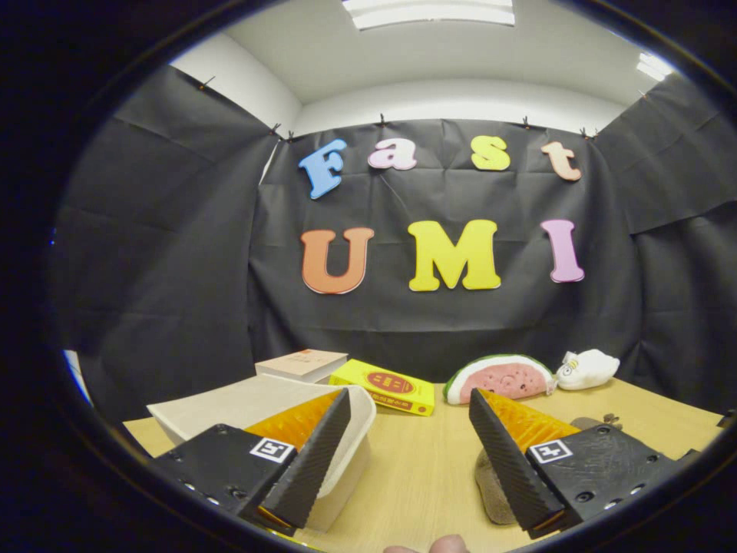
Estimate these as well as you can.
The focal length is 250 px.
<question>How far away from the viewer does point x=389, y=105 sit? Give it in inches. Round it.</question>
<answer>It's 46 inches away.</answer>
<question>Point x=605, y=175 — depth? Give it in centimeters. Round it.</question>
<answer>That's 69 centimeters.</answer>
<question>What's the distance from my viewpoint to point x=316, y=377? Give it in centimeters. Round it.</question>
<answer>Maybe 58 centimeters.</answer>
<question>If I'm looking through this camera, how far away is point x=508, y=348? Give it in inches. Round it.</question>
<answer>31 inches from the camera.</answer>
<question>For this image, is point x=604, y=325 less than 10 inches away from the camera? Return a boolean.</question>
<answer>False</answer>
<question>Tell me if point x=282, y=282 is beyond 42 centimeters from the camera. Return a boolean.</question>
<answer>True</answer>
